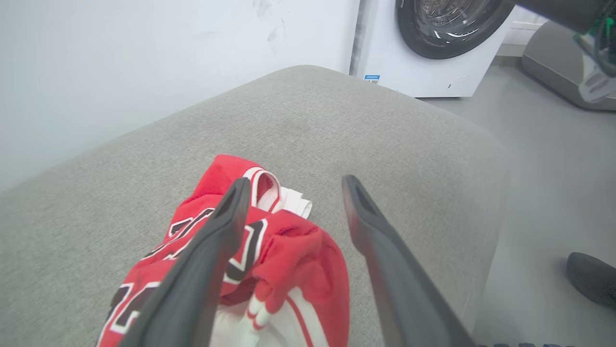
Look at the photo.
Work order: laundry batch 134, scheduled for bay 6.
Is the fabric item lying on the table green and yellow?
No, it is mainly red and white.
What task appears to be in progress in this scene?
The gripper appears to be about to pick up a garment from a table.
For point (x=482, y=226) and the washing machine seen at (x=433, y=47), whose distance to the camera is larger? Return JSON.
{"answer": "washing machine seen at (x=433, y=47)"}
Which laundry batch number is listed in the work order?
Batch 134.
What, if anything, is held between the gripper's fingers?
Nothing appears to be held.
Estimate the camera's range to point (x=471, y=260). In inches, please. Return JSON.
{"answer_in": 9.5}
